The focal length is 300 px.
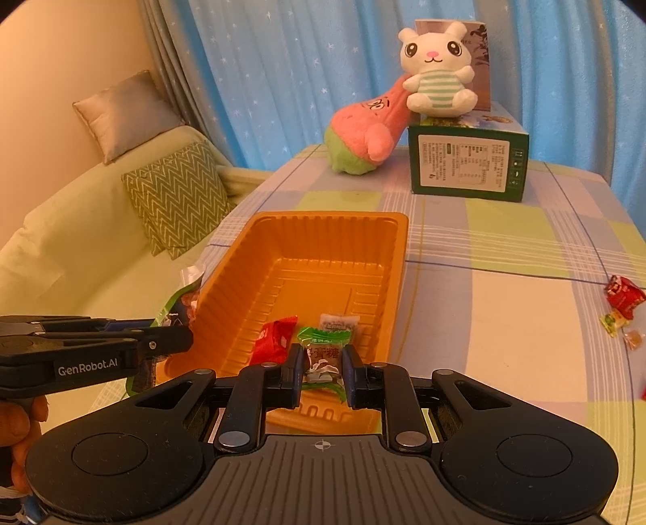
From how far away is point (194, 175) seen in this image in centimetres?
111.8

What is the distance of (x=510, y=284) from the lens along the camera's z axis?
0.325 metres

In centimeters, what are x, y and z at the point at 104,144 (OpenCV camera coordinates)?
(-93.5, -58.7, 96.2)

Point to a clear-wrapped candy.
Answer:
(339,323)

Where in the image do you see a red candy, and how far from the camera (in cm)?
[274, 339], 30.7 cm

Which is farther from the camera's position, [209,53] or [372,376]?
[209,53]

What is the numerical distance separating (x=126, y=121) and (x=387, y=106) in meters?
1.151

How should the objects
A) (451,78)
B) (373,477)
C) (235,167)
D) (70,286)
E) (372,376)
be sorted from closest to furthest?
(373,477) < (372,376) < (451,78) < (70,286) < (235,167)

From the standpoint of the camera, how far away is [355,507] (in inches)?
1.55

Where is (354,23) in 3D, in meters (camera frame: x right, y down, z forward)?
(0.094, -0.717, 0.617)

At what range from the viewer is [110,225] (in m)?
1.021

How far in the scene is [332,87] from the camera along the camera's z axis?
0.810m

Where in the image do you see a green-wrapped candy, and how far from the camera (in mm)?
(323, 343), 141 mm

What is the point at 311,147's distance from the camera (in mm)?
772

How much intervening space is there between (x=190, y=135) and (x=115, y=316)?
0.863m

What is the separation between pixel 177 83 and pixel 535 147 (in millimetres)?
1521

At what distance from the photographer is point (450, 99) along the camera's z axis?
0.385 metres

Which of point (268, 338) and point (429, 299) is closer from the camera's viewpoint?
point (268, 338)

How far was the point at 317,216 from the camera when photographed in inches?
15.30

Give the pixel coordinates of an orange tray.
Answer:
[387, 250]

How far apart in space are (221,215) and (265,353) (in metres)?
1.062
